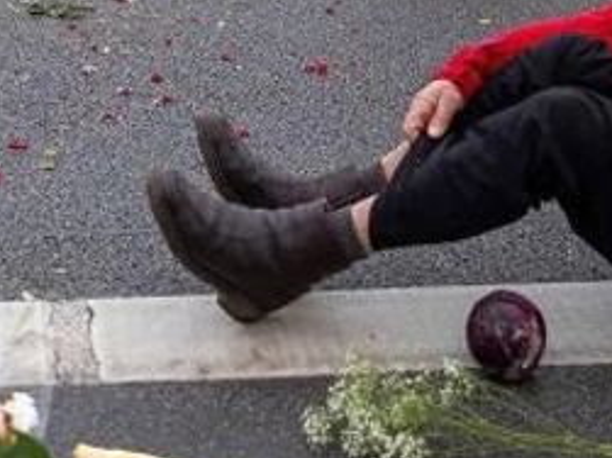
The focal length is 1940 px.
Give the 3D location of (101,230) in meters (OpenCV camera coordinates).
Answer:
(-0.46, 0.00, 4.38)

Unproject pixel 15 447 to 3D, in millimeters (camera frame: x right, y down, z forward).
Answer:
(-482, 362, 3240)

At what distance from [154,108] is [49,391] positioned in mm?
1562

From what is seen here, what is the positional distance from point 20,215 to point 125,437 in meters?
1.03

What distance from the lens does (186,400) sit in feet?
12.1

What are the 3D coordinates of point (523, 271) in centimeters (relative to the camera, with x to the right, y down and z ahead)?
(47, 9, 423)

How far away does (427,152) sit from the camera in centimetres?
390

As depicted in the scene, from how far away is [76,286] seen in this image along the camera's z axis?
4.12 meters

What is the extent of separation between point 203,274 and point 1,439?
0.71 m

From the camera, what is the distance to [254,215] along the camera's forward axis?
12.6 feet

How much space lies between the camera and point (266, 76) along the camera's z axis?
17.6 feet

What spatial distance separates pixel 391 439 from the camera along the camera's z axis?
3.45 meters

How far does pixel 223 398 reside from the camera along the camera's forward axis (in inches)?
145

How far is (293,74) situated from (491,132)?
1.80m

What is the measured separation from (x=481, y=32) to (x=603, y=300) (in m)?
1.86

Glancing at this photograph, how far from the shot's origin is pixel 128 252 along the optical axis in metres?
4.27

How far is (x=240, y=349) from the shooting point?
3.85 m

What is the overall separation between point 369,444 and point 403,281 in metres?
0.75
